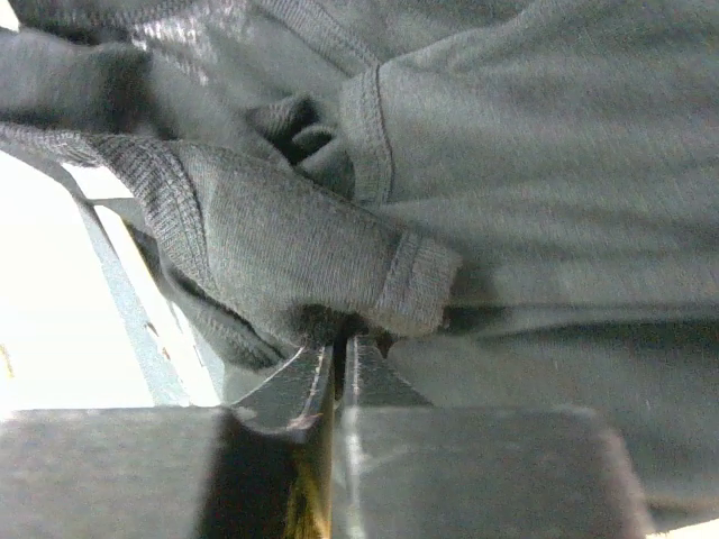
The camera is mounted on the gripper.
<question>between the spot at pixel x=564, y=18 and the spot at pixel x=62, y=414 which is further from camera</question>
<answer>the spot at pixel x=564, y=18</answer>
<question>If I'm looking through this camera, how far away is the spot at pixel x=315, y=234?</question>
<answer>about 4.9 in</answer>
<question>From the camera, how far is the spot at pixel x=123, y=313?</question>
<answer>about 13.6 in</answer>
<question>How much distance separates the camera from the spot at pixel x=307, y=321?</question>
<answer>about 5.2 in</answer>
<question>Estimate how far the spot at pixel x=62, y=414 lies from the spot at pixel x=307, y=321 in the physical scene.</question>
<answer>about 3.9 in</answer>
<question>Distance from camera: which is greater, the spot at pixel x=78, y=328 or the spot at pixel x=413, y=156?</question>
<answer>the spot at pixel x=78, y=328</answer>
